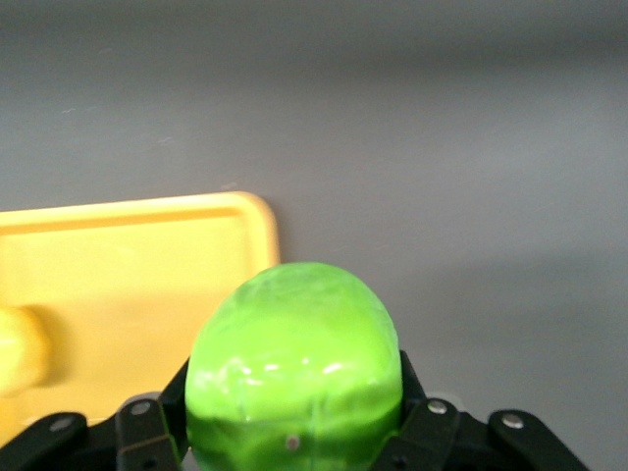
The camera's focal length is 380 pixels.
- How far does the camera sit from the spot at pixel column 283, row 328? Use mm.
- roughly 111 millimeters
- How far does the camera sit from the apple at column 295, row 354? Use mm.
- roughly 107 millimeters
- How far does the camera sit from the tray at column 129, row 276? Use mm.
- roughly 408 millimeters
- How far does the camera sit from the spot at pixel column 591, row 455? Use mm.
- roughly 426 millimeters
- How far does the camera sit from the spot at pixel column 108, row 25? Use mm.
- roughly 381 millimeters
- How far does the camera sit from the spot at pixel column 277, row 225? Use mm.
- roughly 400 millimeters
